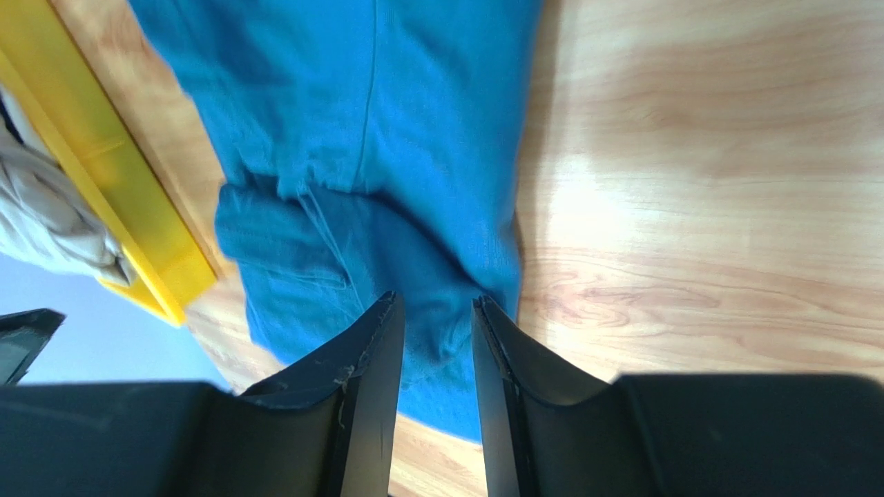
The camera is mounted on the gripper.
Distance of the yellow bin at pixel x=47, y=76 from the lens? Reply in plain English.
I'd say 355 millimeters.
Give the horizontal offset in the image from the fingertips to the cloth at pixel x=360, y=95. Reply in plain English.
32 millimeters to the left, roughly.
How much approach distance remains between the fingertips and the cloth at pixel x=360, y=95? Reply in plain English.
About 91 millimeters along the axis.
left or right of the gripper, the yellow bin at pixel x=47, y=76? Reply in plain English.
Left, as far as I can tell.
